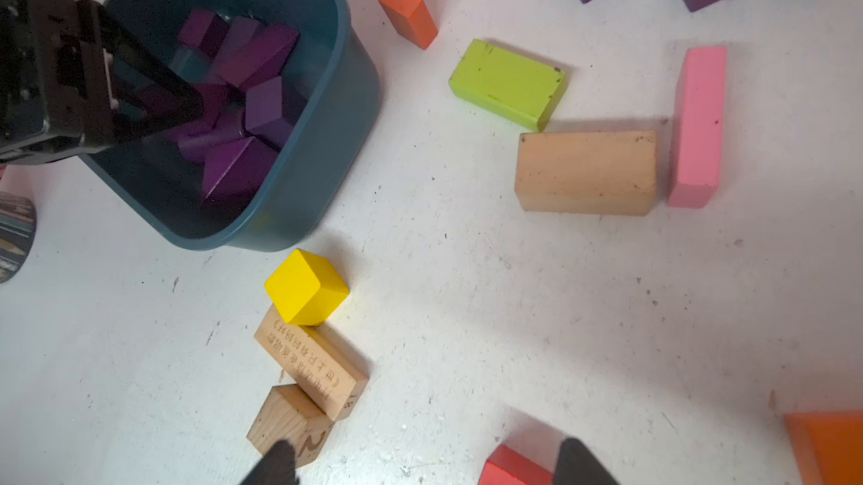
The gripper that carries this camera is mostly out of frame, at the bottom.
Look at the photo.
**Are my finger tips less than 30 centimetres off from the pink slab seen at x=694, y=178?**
yes

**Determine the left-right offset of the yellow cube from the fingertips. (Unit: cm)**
Probably 6.7 centimetres to the left.

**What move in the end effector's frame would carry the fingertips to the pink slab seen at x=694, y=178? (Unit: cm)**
Shift 11.4 centimetres to the right, 3.0 centimetres up and 10.2 centimetres forward.

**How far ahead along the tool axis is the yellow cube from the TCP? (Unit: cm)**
The yellow cube: 12.8 centimetres.

